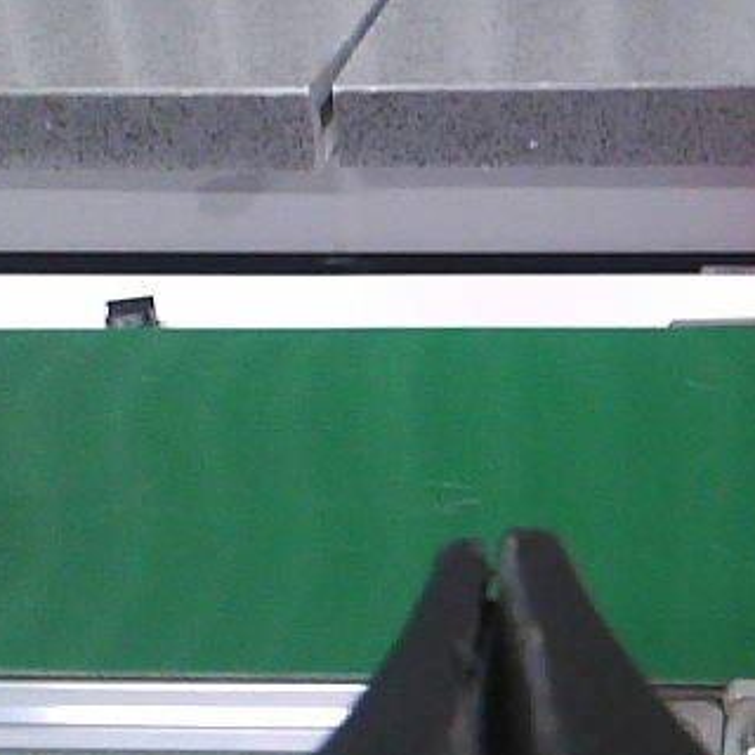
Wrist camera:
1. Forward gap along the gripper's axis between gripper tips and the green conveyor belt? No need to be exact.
~17 cm
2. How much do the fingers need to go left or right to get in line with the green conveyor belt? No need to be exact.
10 cm to the left
